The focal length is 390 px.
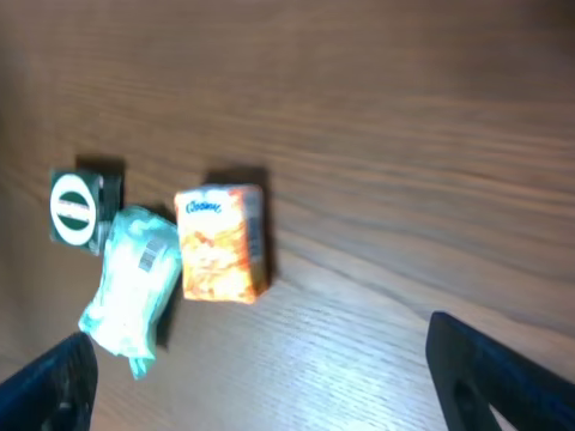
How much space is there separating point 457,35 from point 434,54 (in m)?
0.013

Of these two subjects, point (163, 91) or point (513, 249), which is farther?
point (163, 91)

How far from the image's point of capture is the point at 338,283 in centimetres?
24.5

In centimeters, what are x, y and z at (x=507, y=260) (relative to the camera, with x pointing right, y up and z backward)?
(11.0, -2.3, -20.7)

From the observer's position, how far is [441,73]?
21.0 cm

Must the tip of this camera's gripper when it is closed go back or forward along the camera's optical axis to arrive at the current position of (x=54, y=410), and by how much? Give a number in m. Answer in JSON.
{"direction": "back", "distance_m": 0.029}

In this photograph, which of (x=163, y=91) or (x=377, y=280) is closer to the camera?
(x=377, y=280)

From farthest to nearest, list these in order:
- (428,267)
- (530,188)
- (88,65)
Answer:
(88,65), (428,267), (530,188)

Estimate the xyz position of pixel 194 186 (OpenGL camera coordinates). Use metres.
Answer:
(-0.069, 0.022, -0.281)

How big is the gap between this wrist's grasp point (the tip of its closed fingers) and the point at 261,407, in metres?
0.210

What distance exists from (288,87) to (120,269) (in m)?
0.175

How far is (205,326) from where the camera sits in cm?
29.0

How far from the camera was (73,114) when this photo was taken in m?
0.325

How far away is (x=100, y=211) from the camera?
291mm

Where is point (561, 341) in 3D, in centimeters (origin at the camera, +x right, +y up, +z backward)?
(13.3, -6.2, -20.3)

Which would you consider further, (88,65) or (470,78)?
(88,65)

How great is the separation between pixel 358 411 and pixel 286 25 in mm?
244

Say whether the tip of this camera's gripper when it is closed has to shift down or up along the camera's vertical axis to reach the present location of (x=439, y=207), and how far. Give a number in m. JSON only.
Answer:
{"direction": "up", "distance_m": 0.039}

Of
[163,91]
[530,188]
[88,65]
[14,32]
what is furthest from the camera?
[14,32]

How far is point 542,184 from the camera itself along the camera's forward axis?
0.652 ft

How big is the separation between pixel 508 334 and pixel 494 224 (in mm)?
58

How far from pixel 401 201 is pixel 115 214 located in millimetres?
218

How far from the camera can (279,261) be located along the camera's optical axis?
0.851ft

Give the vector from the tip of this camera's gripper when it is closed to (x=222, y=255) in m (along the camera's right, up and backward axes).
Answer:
(-0.032, 0.009, -0.147)

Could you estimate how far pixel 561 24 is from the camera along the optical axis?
190mm

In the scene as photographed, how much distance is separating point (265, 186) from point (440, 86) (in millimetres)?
116

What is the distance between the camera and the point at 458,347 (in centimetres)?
7.8
